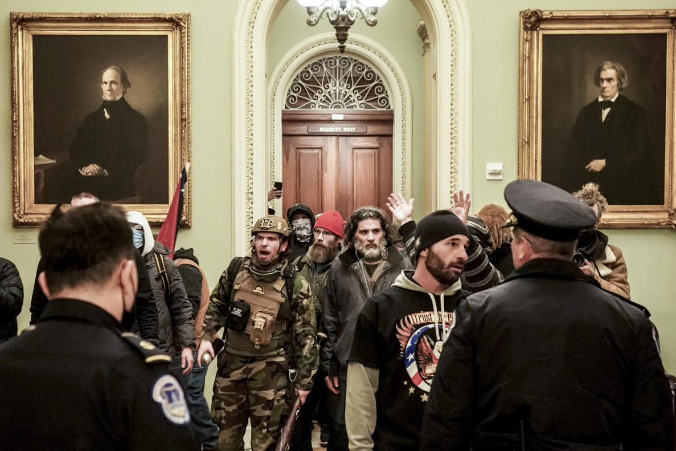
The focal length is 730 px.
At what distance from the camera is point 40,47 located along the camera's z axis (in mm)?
5845

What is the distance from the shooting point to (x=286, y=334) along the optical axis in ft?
14.3

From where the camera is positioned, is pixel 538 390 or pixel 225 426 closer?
pixel 538 390

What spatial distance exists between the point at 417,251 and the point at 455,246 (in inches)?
5.9

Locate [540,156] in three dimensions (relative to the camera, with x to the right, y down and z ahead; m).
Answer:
(1.62, -0.55, 5.84)

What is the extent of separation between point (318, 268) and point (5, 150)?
2699 millimetres

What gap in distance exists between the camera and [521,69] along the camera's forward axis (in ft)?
19.1

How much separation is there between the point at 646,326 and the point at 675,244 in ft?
13.9

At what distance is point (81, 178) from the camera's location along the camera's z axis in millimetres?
5871

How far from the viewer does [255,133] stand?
5.90 m

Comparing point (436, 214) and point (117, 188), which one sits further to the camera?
point (117, 188)

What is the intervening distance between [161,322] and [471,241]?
2.07m

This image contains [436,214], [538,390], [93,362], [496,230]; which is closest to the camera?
[93,362]

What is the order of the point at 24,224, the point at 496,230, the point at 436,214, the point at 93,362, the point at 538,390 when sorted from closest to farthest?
the point at 93,362 → the point at 538,390 → the point at 436,214 → the point at 496,230 → the point at 24,224

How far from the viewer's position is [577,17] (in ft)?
19.0

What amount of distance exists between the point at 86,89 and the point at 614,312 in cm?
497

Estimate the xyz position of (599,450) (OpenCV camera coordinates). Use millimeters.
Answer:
(690, 594, 1929)

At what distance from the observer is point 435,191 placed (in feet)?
20.1

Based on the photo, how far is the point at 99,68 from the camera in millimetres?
5900

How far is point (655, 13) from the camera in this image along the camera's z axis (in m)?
5.76

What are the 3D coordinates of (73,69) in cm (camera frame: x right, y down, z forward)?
(-212, -125, 588)

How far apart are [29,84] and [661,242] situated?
5215 mm

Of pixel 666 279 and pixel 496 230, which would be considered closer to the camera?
pixel 496 230
